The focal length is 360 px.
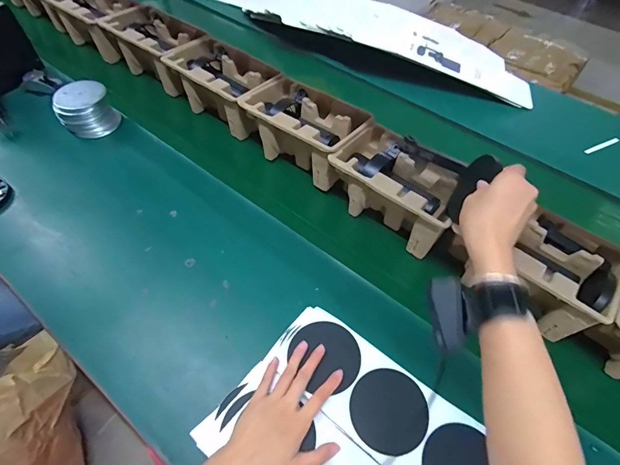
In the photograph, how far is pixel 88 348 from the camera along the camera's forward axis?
19.10 inches

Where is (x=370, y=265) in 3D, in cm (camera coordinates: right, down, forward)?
(10.7, 5.9, 62.8)

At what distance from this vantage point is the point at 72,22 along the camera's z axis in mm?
890

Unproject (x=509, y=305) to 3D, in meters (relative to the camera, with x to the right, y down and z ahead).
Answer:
(0.179, 0.066, 0.314)

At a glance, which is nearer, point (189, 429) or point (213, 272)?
point (189, 429)

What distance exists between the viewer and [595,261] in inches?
19.60

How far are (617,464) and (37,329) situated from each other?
1.02 m

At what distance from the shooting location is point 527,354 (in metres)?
0.29

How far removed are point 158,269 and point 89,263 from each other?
10.4 centimetres

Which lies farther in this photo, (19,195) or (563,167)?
(563,167)

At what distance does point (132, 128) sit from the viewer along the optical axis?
2.515 ft

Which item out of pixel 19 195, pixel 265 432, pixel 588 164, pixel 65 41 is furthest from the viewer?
pixel 65 41

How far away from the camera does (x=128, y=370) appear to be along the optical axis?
1.545 ft

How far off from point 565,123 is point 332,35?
647mm

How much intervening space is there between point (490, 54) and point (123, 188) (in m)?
1.01

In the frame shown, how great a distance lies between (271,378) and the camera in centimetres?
44.6

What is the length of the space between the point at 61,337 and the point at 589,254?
29.52 inches

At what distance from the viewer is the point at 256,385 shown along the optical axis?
0.45 m

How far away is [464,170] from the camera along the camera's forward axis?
0.53 metres

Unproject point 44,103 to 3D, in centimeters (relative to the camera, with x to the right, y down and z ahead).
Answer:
(-57.9, -28.1, 79.4)

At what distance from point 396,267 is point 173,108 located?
649 mm

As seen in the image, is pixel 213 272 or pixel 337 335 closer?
pixel 337 335

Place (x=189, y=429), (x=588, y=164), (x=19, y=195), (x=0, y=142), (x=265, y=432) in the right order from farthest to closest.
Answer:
1. (x=588, y=164)
2. (x=0, y=142)
3. (x=19, y=195)
4. (x=189, y=429)
5. (x=265, y=432)
